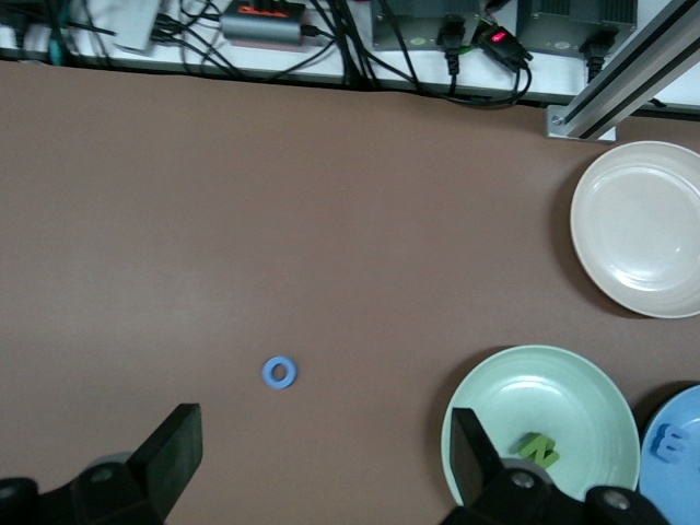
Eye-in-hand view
the spot at pixel (x=327, y=451) camera depth (millimeters) = 430
est. distance the green plate at (x=546, y=383) to the empty cream plate at (x=640, y=230) (millimeters) = 209
est. distance the spot at pixel (x=254, y=294) to the spot at pixel (x=639, y=384) (millimeters) = 424
lens-to-green plate at (x=546, y=383) distance (millimeters) = 442
the empty cream plate at (x=640, y=230) z distance from camera (millimeters) = 479
